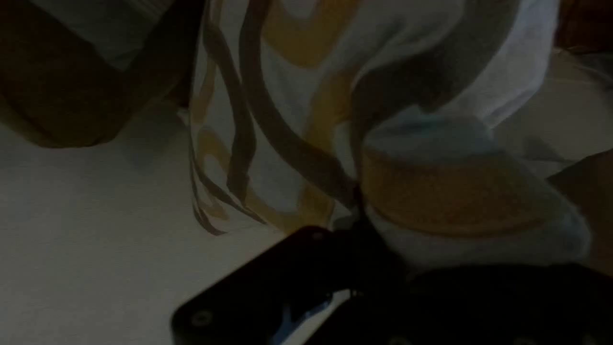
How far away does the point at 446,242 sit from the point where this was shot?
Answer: 103 millimetres.
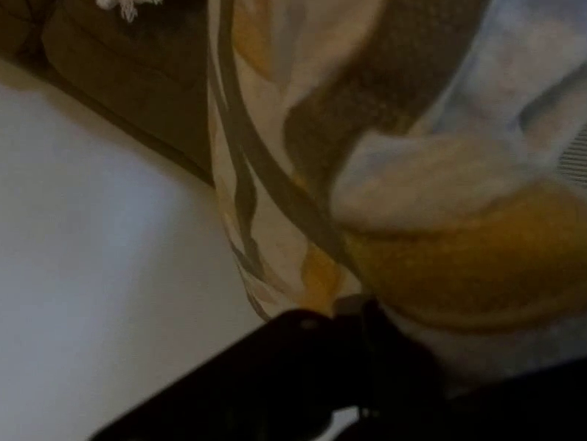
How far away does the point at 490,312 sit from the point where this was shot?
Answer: 113 millimetres.
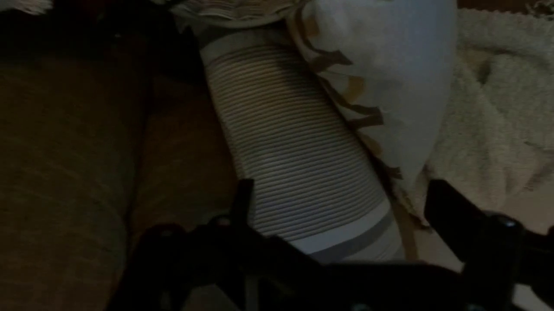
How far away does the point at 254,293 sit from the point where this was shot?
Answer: 98 millimetres.
